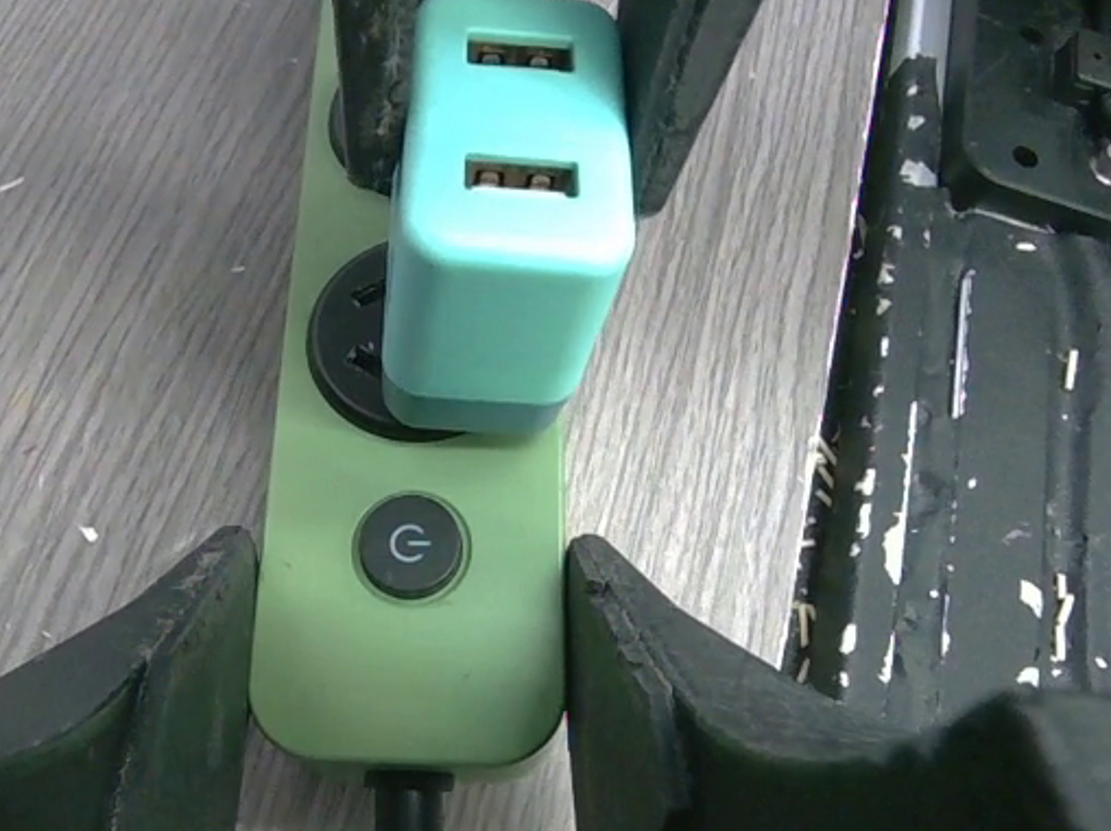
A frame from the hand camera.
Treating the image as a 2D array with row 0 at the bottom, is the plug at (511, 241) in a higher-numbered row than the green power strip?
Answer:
Yes
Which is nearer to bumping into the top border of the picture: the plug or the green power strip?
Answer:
The plug
